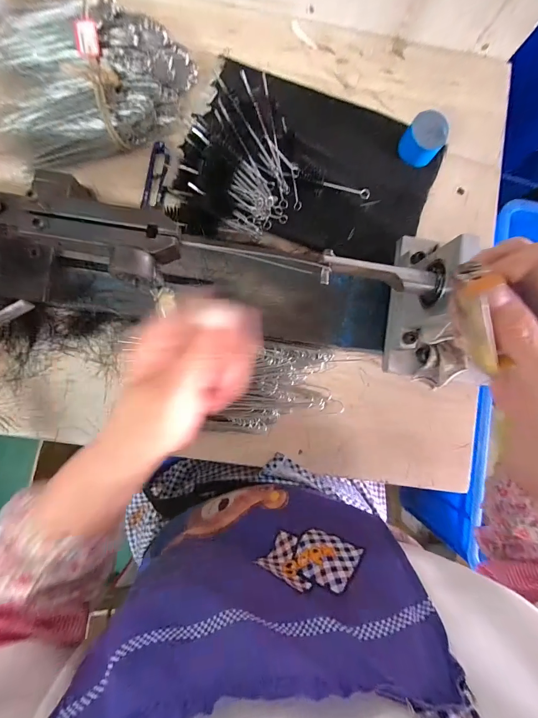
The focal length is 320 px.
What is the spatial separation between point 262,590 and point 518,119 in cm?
140.7

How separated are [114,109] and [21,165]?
5.31 inches

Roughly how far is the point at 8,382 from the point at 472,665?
490 mm

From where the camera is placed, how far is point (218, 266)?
0.368 meters

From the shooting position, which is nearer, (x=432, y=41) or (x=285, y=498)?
(x=285, y=498)

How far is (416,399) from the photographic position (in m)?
0.418

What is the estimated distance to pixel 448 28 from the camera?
1.357 feet

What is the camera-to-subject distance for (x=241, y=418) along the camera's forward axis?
37.7 centimetres

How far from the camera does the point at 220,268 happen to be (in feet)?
1.207

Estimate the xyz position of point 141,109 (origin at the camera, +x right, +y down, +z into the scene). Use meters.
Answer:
(-0.154, -0.300, 0.386)

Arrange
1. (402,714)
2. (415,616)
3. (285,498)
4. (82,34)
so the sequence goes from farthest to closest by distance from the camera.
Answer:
(82,34), (285,498), (415,616), (402,714)

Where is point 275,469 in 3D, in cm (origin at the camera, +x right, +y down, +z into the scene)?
(0.8, 13.7, 39.7)

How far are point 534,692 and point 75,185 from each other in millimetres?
423

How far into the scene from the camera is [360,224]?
41.4 cm

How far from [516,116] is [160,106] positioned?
3.828 ft

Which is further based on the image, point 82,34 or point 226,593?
point 82,34

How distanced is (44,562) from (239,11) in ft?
2.080

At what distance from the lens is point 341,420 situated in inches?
16.17

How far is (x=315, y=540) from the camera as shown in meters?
0.249

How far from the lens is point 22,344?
385 millimetres

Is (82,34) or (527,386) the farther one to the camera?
(82,34)

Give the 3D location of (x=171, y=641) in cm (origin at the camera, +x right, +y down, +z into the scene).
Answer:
(-5.3, 15.5, 17.6)

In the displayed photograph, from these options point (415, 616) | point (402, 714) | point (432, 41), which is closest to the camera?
point (402, 714)
